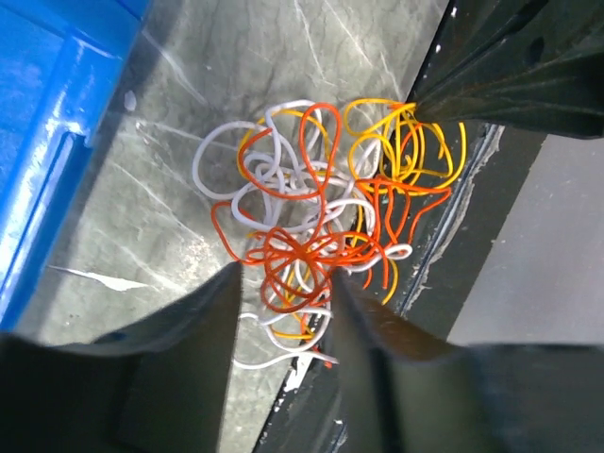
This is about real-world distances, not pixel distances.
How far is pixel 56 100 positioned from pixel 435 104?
0.485 ft

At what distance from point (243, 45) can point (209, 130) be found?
4.2 centimetres

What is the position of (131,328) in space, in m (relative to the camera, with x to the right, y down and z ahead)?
(-0.039, 0.023, 0.084)

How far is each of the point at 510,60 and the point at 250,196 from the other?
127 millimetres

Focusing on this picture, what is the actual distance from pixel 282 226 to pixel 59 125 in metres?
0.120

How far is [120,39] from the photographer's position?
106mm

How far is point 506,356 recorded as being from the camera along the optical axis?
3.3cm

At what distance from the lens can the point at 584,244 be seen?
316mm

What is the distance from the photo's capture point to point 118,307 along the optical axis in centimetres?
18.8

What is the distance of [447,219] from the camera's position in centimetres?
24.7

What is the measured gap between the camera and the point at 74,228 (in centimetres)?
16.9

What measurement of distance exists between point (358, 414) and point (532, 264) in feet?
0.953

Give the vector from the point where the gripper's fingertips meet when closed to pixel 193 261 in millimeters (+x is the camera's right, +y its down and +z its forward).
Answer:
(-50, 0, 46)

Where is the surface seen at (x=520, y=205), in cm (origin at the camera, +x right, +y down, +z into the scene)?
(16.1, -1.7, 26.9)

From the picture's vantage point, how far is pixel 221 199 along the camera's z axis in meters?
0.190

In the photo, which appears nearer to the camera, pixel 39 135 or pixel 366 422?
pixel 366 422

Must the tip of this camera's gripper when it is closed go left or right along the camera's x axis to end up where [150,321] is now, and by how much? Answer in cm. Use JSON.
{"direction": "left", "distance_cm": 3.0}

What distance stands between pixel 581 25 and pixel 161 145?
0.518 feet

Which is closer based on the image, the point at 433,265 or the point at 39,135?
the point at 39,135

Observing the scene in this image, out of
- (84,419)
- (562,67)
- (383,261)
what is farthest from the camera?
(383,261)

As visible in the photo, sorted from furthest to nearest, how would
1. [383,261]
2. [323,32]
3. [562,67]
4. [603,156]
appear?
[603,156] → [383,261] → [323,32] → [562,67]

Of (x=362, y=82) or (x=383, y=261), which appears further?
(x=383, y=261)

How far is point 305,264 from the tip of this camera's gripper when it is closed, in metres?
0.058

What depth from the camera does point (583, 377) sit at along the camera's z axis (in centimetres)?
3.2

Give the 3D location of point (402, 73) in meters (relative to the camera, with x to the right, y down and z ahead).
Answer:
(0.057, -0.087, 0.205)

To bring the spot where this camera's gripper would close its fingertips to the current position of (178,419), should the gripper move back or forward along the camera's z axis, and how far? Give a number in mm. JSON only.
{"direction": "back", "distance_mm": 79}

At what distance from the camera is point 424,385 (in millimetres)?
42
